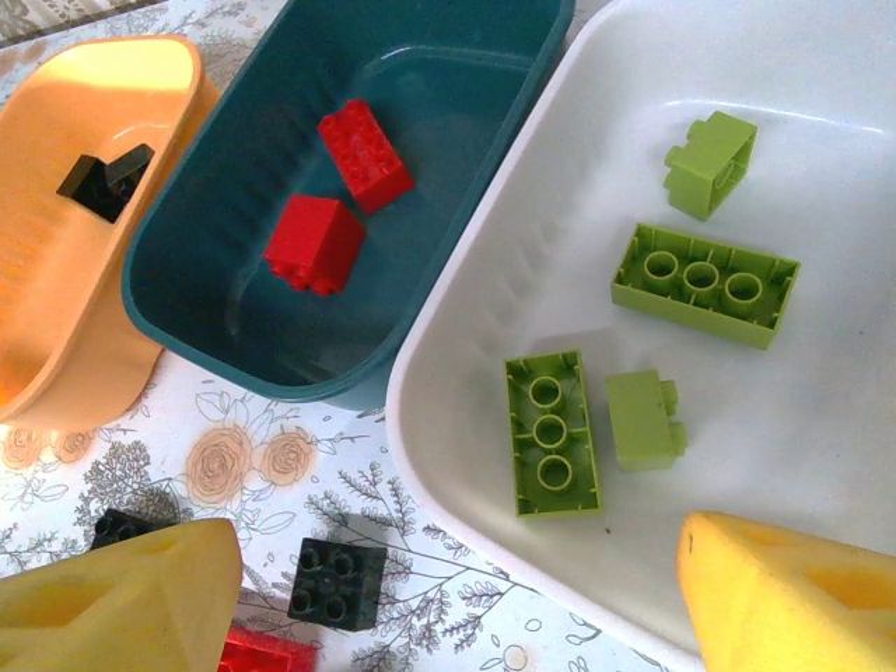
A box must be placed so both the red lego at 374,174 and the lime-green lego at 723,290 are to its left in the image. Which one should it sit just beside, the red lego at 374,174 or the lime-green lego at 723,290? the lime-green lego
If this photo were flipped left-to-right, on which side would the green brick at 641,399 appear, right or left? left
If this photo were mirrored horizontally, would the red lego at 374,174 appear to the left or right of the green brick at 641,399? right
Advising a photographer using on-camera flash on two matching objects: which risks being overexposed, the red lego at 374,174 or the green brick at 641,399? the green brick
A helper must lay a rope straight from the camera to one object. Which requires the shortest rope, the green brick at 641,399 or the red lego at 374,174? the green brick
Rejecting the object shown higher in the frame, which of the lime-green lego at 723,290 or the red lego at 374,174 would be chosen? the lime-green lego
